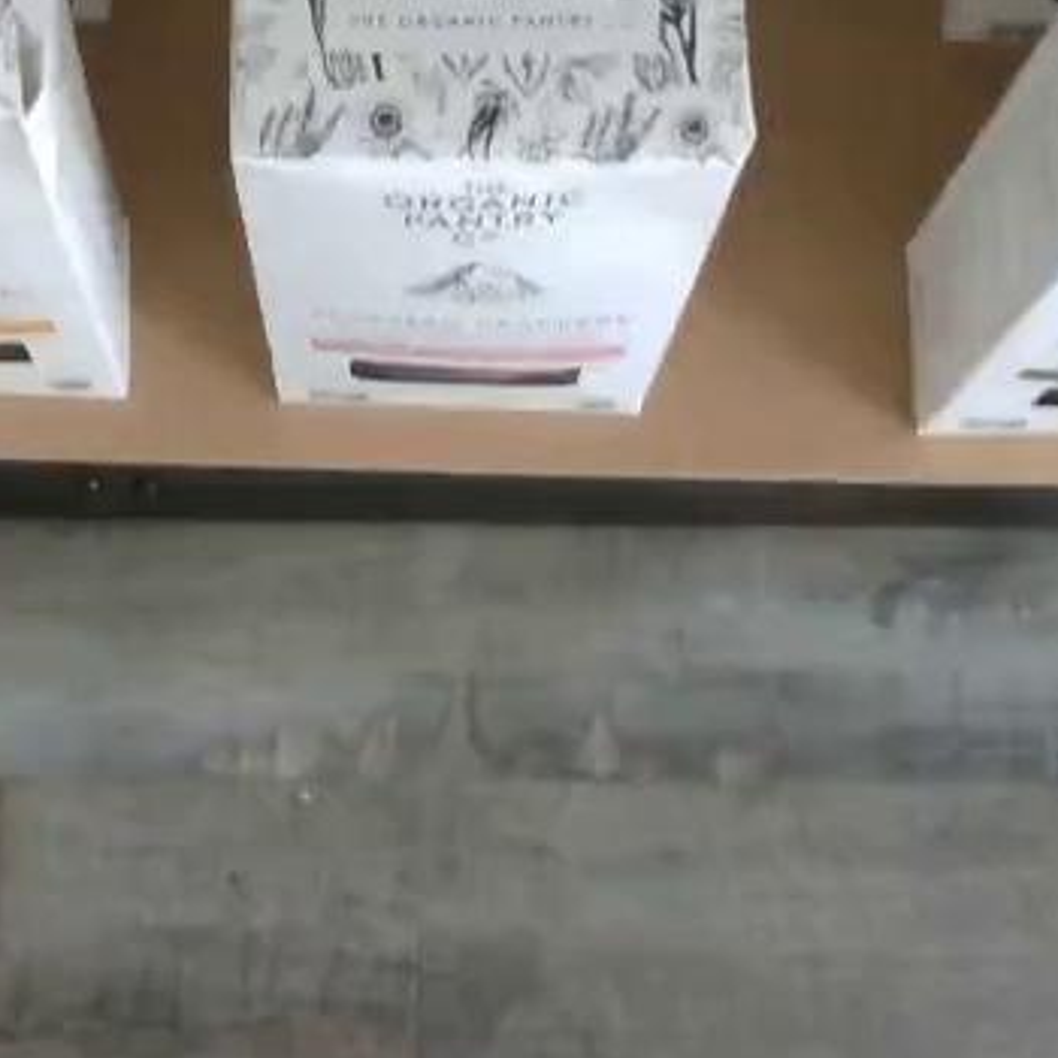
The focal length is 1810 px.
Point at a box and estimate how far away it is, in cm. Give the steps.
Pixel: (485, 164)
Edge pixels: (240, 194), (730, 194)
Size in the image = 730 - 240 = 490 px
True size ≈ 11.8 cm
Distance from the camera = focal length * true size / size in the image = 1810 * 11.8 / 490 = 43.6 cm
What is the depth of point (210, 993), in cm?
64.0
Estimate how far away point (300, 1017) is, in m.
0.638
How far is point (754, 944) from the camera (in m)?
0.641
